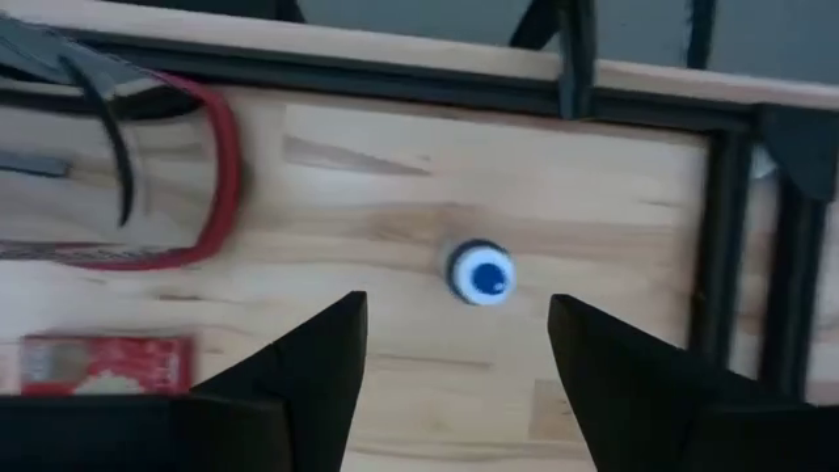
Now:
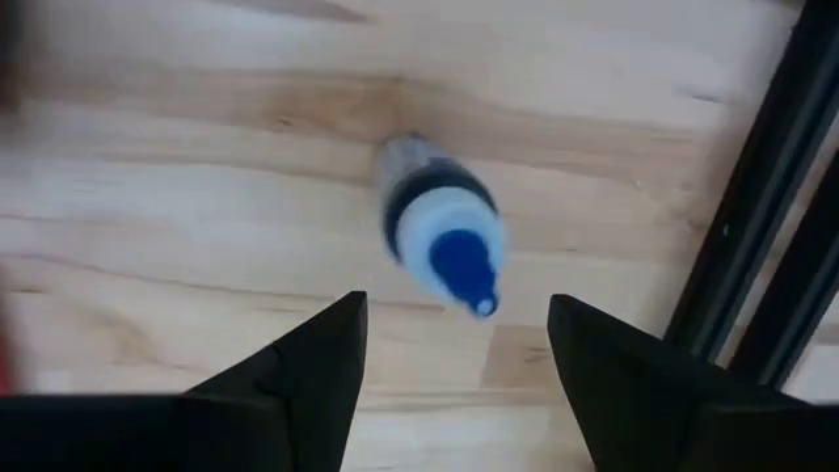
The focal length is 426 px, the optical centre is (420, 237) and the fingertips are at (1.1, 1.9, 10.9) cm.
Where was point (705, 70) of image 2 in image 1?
[654, 186]
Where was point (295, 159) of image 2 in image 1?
[385, 258]
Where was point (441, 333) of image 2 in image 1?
[491, 387]
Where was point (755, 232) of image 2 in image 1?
[723, 294]
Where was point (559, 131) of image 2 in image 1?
[558, 231]
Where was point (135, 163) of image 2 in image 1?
[291, 264]
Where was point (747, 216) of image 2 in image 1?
[714, 283]
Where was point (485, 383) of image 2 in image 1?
[532, 435]
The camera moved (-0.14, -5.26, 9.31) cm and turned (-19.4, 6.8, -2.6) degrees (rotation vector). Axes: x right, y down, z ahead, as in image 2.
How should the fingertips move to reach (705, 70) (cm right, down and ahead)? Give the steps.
Same point in image 1: (654, 186)
Lens distortion: small
With the camera's turn undone = (654, 186) rotated by (19.4, -6.8, 2.6) degrees = (616, 46)
Parallax in x = 616 - 705 = -89 px
Pixels from centre = 616 - 420 = 196 px
Depth = (focal length × move right - pixels from centre × move ahead) / parallax = (426 × (-0.14) - 196 × 9.31) / (-89) = (-59.64 - 1824.76) / (-89) = -1884.4 / (-89) = 21.2 cm
Right of the camera ≈ 14.4 cm
Down from the camera ≈ -8.4 cm
From the fingertips = (right, down, depth) - fingertips = (14.4, -8.4, 21.2) - (1.1, 1.9, 10.9) = (13.3, -10.3, 10.3) cm
Between the fingers? no
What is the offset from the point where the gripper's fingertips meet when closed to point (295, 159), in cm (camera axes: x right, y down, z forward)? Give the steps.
Same point in image 1: (385, 258)
Lens distortion: small
With the camera's turn undone = (385, 258) rotated by (19.4, -6.8, 2.6) degrees = (333, 106)
Parallax in y = 106 - 159 = -53 px
Pixels from centre = 106 - 237 = -131 px
Depth = (focal length × move down - pixels from centre × move ahead) / parallax = (426 × (-5.26) - (-131) × 9.31) / (-53) = (-2240.76 - (-1219.61)) / (-53) = -1021.15 / (-53) = 19.3 cm
Right of the camera = (x - centre x) × depth / focal length = (295 - 420) × 19.3 / 426 = -5.7 cm
Down from the camera = (y - centre y) × depth / focal length = (159 - 237) × 19.3 / 426 = -3.5 cm
From the fingertips = (right, down, depth) - fingertips = (-5.7, -3.5, 19.3) - (1.1, 1.9, 10.9) = (-6.8, -5.4, 8.4) cm
Between the fingers? no
